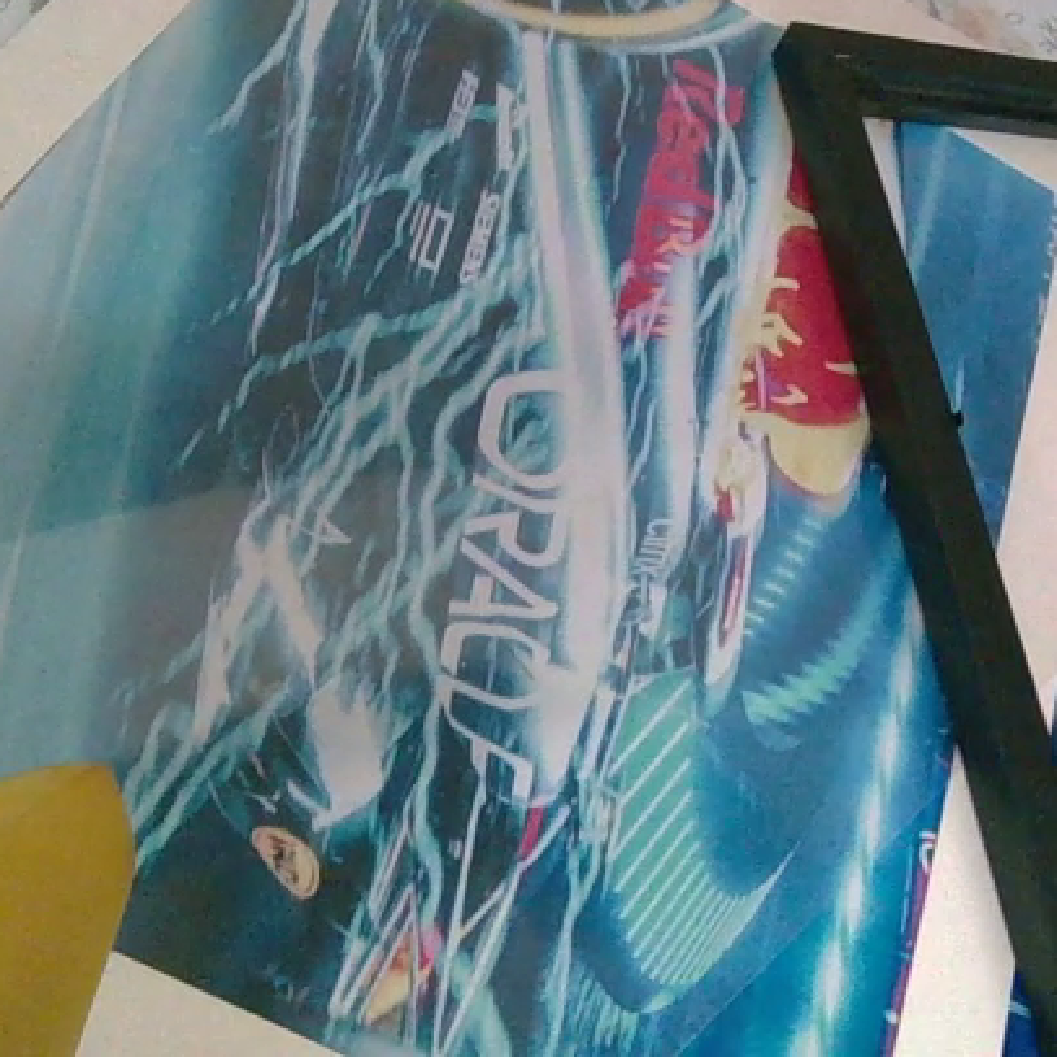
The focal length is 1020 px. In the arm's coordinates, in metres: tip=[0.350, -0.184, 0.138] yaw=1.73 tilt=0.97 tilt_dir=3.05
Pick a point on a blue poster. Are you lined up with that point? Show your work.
Blue poster: at (367, 466)
Where the gripper would land if it went straight down: (422, 886)
Error right in the picture ≈ -0.019 m
Error up in the picture ≈ 0.085 m
Picture right, in the arm's axes = (cos(yaw), sin(yaw)) = (cos(1.73), sin(1.73)) = (-0.159, 0.987)
Picture up, in the arm's axes = (-sin(yaw), cos(yaw)) = (-0.987, -0.159)
Move = error right · picture right + error up · picture up = -0.019 · (-0.159, 0.987) + 0.085 · (-0.987, -0.159) = (-0.081, -0.032) m
Target = tip + move = (0.350, -0.184) + (-0.081, -0.032) = (0.269, -0.216) m
Distance to move = √((-0.081)² + (-0.032)²) = 0.087 m
Lined up (within 0.02 m)? 0.087 ≥ 0.02, so no
